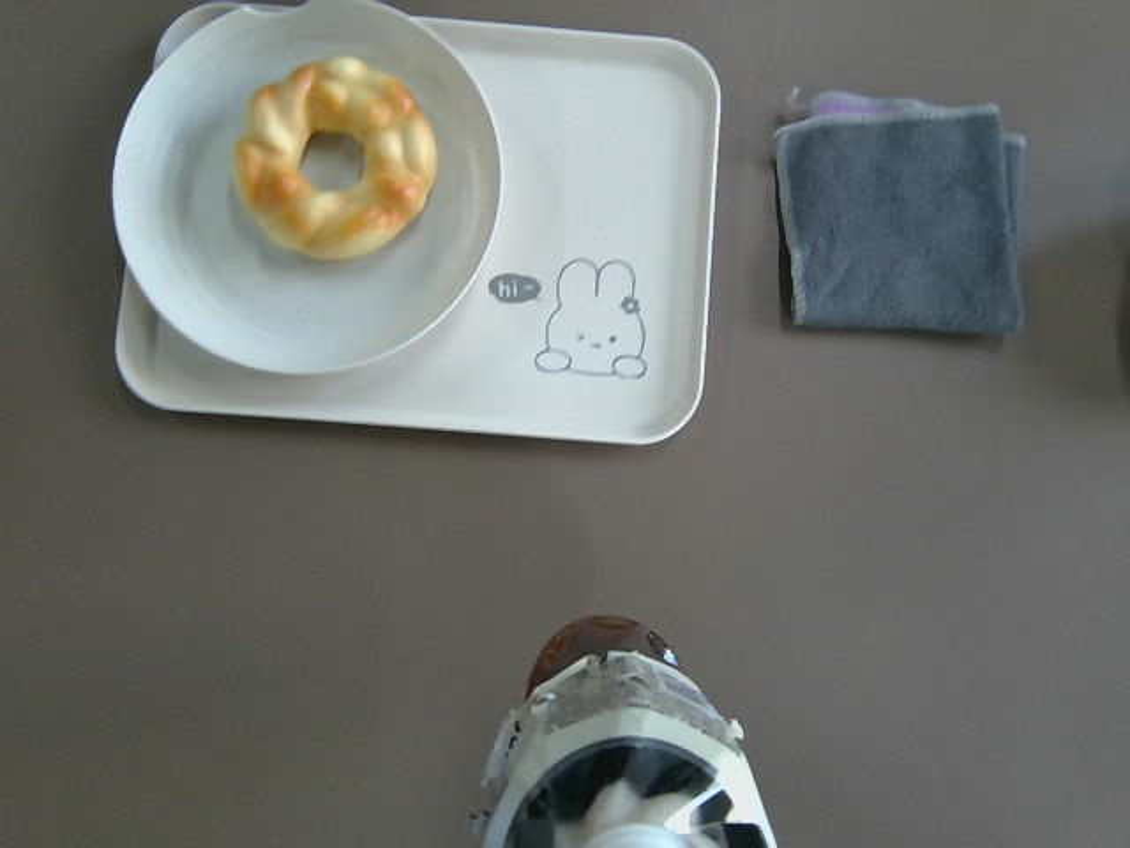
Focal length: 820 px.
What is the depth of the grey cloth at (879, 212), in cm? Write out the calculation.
True span ~ 13.1 cm
Edges: (781, 210), (1019, 215)
Apparent span = sqrt((1019 - 781)**2 + (215 - 210)**2) = 238 px
Distance = focal length * true span / apparent span = 820 * 13.1 / 238 = 45.1 cm
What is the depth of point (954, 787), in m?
0.419
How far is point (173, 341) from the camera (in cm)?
43.3
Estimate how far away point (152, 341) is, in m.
0.432
